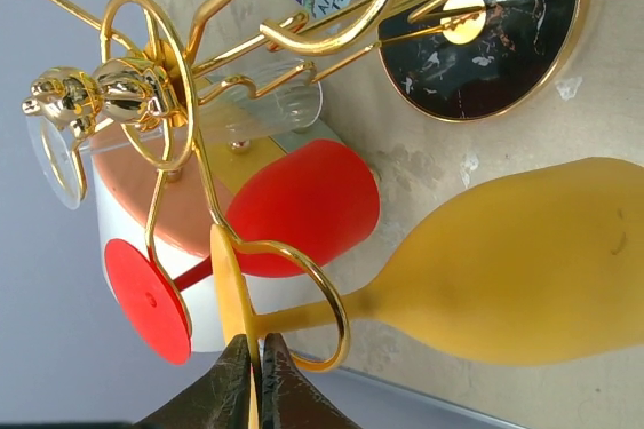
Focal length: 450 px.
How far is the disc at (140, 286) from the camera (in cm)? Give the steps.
Actual span ≈ 7.4 cm
Edge pixels: (111, 240), (187, 359)
Apparent span = √((187 - 111)² + (359 - 240)²) = 141 px
Depth = focal length × actual span / apparent span = 450 × 7.4 / 141 = 23.6 cm
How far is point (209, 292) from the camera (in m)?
0.372
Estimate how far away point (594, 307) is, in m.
0.144
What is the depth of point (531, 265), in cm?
14.4
